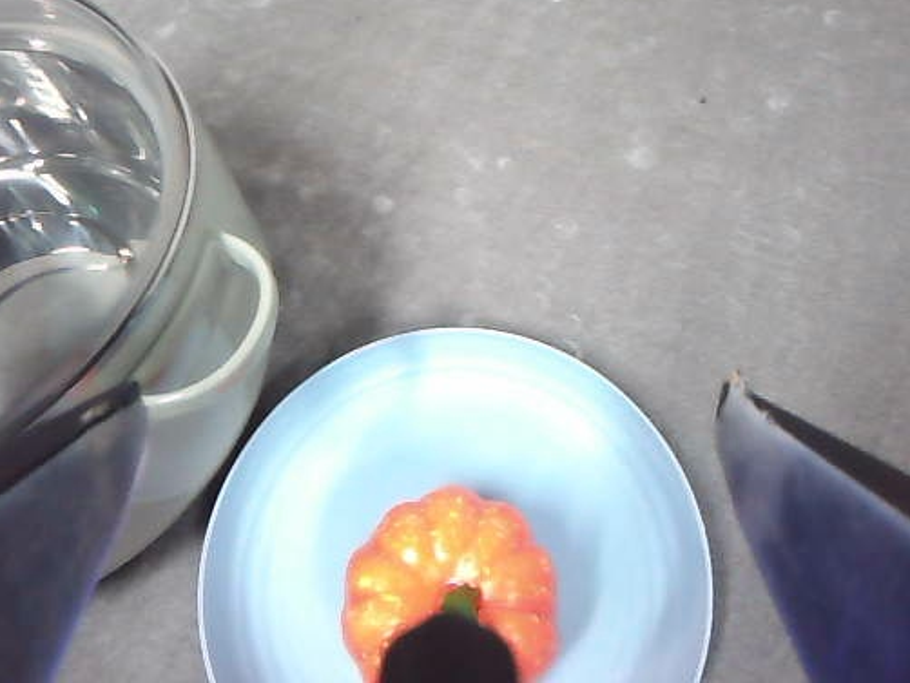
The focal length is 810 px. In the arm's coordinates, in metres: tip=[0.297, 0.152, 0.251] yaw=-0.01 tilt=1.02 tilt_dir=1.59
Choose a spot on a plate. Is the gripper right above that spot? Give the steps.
Plate: pixel (566, 448)
Where the gripper would land: (451, 632)
Offset right in the picture ≈ 0.050 m
Offset up in the picture ≈ 0.088 m
Picture right, in the arm's axes = (cos(yaw), sin(yaw)) = (cos(-0.01), sin(-0.01)) = (1.000, -0.010)
Picture up, in the arm's axes = (-sin(yaw), cos(yaw)) = (0.010, 1.000)
Move = offset right × picture right + offset up × picture up = 0.050 × (1.000, -0.010) + 0.088 × (0.010, 1.000) = (0.051, 0.087) m
Target = tip + move = (0.297, 0.152) + (0.051, 0.087) = (0.348, 0.239) m
Length of the move = √(0.051² + 0.087²) = 0.101 m
Lined up (within 0.02 m)? 0.101 ≥ 0.02, so no
